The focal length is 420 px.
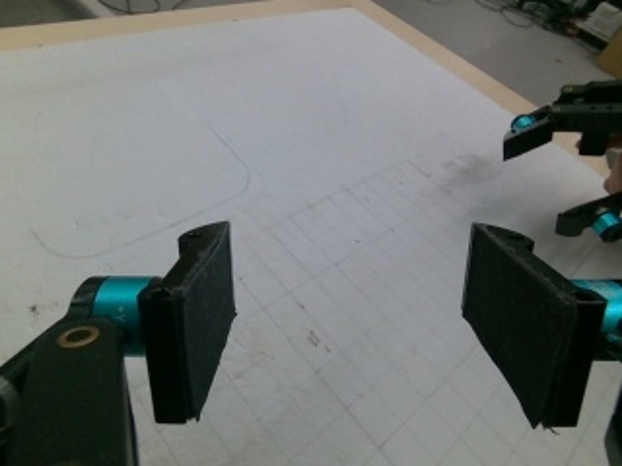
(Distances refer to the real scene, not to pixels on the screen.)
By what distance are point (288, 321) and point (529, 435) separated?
0.148 m

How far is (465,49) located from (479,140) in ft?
7.968

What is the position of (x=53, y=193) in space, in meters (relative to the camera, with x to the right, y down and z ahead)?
(-0.160, -0.025, 0.260)

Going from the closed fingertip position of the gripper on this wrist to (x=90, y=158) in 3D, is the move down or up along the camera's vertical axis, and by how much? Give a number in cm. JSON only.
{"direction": "up", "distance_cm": 5.9}

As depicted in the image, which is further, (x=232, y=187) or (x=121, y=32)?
(x=121, y=32)

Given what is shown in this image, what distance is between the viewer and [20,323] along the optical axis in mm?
205

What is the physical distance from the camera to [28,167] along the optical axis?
26.8 cm

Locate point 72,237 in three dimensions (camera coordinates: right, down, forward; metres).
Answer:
(-0.138, 0.003, 0.243)

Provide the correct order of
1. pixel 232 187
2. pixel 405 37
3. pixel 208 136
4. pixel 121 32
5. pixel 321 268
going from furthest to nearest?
1. pixel 405 37
2. pixel 121 32
3. pixel 208 136
4. pixel 232 187
5. pixel 321 268

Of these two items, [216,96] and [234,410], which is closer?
[234,410]

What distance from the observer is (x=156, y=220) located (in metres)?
0.265

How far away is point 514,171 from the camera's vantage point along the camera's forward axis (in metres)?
0.409

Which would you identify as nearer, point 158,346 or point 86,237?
point 158,346

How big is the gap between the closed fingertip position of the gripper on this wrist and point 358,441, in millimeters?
136

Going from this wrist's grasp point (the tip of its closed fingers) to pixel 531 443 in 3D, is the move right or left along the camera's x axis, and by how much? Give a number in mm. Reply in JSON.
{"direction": "right", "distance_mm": 112}

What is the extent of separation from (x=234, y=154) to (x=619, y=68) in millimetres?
3298

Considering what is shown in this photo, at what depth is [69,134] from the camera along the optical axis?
29.6 cm

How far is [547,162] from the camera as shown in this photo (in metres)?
0.436

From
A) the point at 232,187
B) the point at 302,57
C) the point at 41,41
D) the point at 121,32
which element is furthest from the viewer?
the point at 302,57

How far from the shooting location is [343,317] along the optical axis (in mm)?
254

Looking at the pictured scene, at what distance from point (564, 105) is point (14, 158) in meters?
0.399

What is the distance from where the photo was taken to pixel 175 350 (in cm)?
7.0

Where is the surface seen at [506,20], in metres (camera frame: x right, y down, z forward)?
(1.424, -1.552, 3.060)

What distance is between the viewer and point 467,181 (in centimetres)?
38.0

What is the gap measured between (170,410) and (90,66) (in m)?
0.367

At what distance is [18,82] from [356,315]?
30.7 centimetres

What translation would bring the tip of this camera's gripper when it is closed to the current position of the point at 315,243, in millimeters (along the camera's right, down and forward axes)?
(-6, 0, 172)
